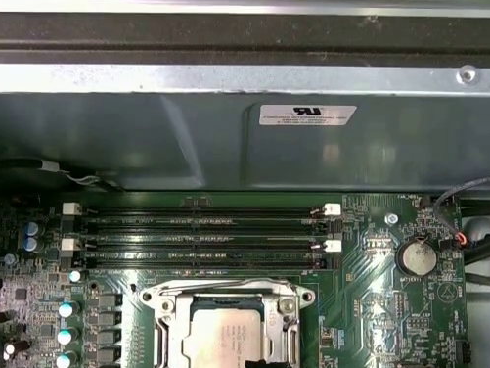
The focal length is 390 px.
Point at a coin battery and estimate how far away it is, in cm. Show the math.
Position in the image: (416, 255)
Edges: (396, 258), (436, 258)
Span in the image = 436 − 396 = 40 px
Physical span ≈ 2.3 cm
Distance = focal length × physical span / span in the image = 390 × 2.3 / 40 = 22.4 cm
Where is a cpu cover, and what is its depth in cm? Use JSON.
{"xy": [164, 327], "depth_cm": 22.1}
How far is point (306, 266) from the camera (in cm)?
22.5
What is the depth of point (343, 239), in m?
0.233
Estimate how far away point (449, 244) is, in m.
0.229
